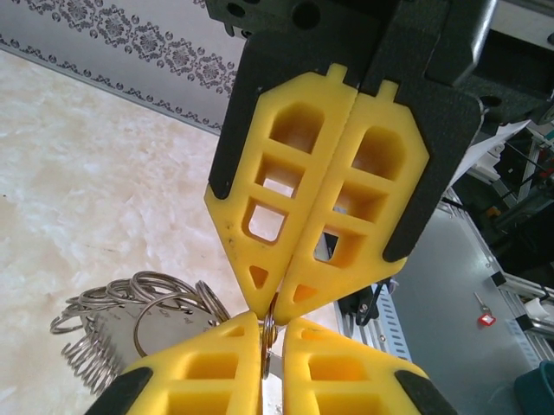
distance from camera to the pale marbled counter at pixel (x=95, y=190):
44.1 centimetres
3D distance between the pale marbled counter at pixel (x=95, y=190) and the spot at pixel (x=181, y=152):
16.8 centimetres
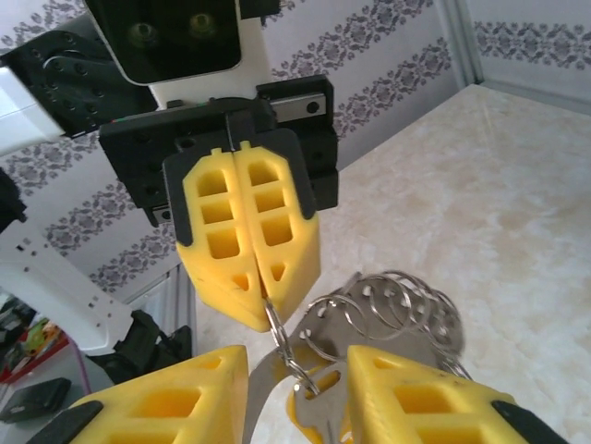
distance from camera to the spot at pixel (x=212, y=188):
13.8 centimetres
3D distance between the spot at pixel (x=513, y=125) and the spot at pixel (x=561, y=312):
35.4 centimetres
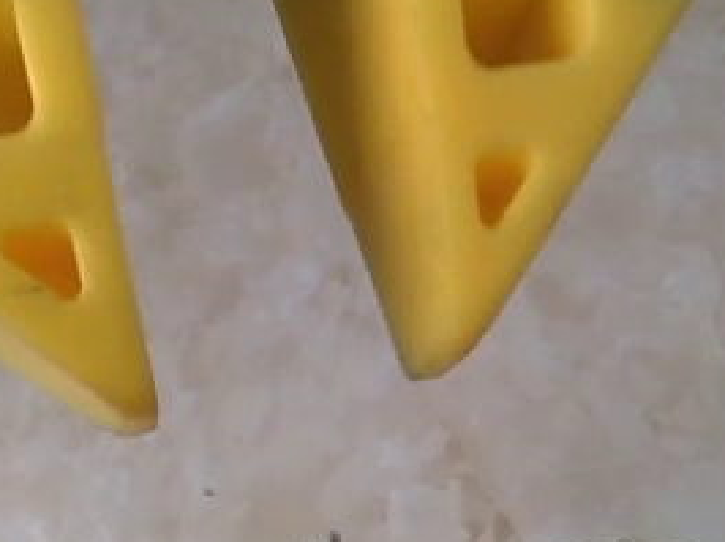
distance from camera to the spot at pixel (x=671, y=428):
40.4 centimetres
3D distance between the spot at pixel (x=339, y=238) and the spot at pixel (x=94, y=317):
40.3 centimetres
